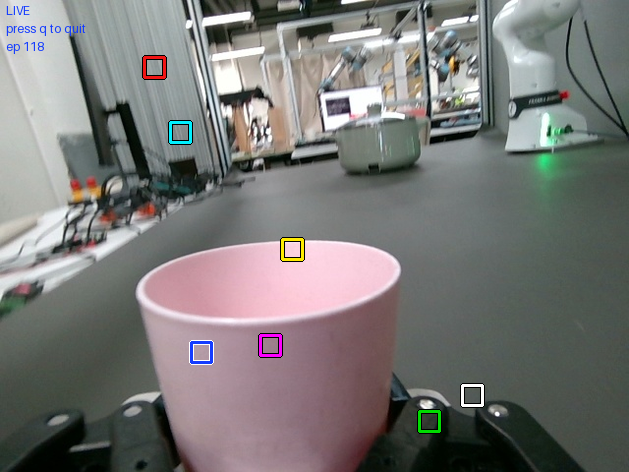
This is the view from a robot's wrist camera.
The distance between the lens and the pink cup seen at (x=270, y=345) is 7.5 centimetres.
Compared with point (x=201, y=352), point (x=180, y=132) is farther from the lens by 264.2 centimetres.
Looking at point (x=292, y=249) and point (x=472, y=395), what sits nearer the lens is point (x=292, y=249).
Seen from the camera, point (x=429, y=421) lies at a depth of 10.4 centimetres.
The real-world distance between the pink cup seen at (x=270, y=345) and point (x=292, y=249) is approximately 6.4 centimetres.
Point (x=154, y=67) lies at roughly 259.4 centimetres from the camera.
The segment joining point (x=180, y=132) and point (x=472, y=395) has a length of 286.2 centimetres.
